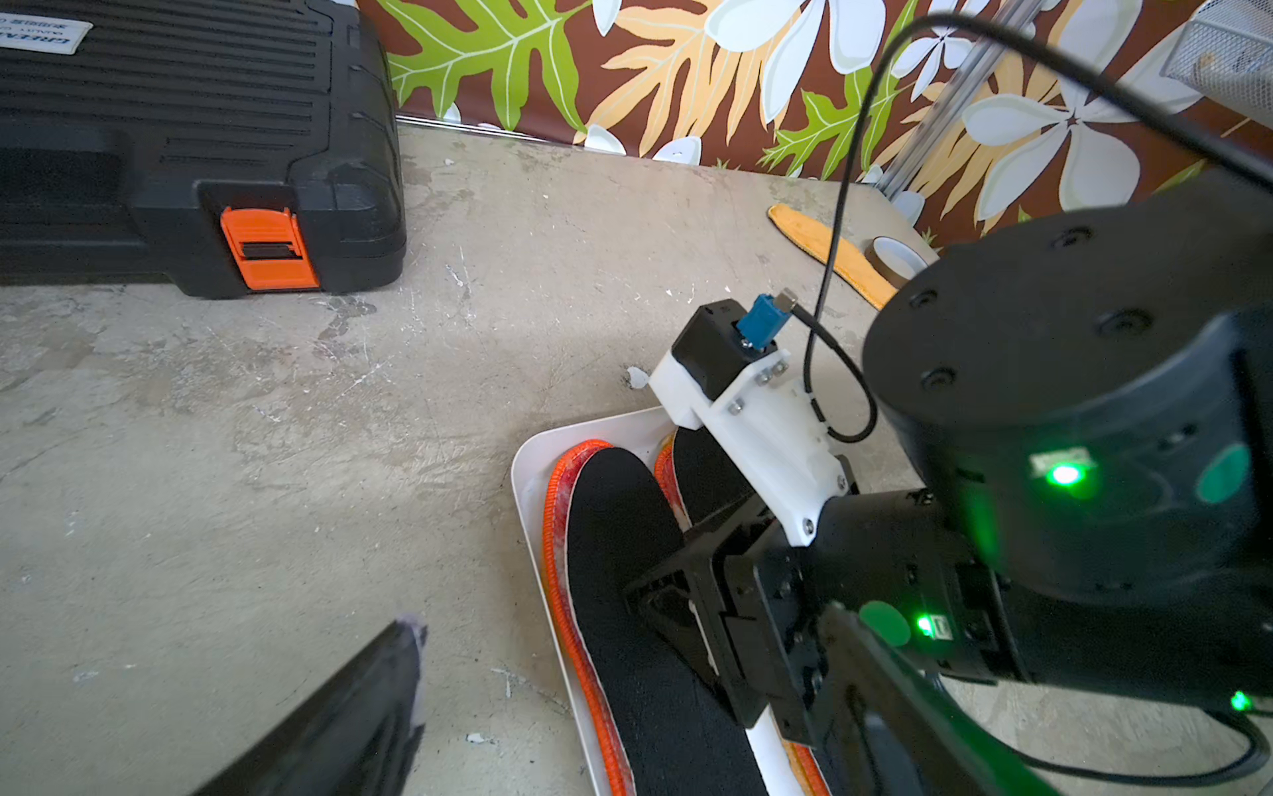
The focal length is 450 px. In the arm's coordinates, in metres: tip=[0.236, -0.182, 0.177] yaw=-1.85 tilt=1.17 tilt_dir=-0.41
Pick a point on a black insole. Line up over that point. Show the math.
Black insole: at (687, 747)
Spot straight below the gripper: (534, 718)
Gap right in the image ≈ 0.071 m
Gap up in the image ≈ -0.011 m
Image right, in the arm's axes = (cos(yaw), sin(yaw)) = (cos(-1.85), sin(-1.85)) = (-0.276, -0.961)
Image up, in the arm's axes = (-sin(yaw), cos(yaw)) = (0.961, -0.276)
Move = gap right × image right + gap up × image up = 0.071 × (-0.276, -0.961) + (-0.011) × (0.961, -0.276) = (-0.030, -0.065) m
Goal = tip + move = (0.236, -0.182) + (-0.030, -0.065) = (0.206, -0.247) m
Distance to move = √((-0.030)² + (-0.065)²) = 0.072 m
Lined up already (within 0.02 m)? 0.072 ≥ 0.02, so no
